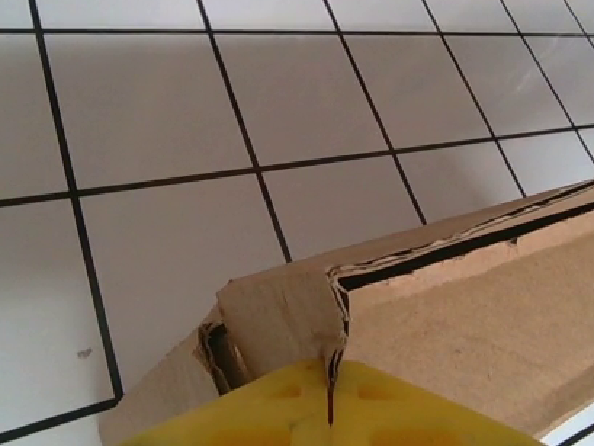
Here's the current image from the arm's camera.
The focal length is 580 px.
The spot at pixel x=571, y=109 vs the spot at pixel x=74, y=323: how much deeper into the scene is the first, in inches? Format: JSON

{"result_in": 8.8}

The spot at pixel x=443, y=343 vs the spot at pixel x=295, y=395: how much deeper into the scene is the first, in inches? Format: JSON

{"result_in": 2.1}

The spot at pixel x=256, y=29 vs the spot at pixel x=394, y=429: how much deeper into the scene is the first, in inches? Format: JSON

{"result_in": 11.9}

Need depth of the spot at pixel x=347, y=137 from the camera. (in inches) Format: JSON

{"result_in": 14.5}

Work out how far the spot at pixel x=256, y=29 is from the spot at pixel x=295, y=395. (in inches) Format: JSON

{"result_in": 13.1}

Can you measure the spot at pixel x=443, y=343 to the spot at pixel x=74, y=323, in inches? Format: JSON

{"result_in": 7.2}

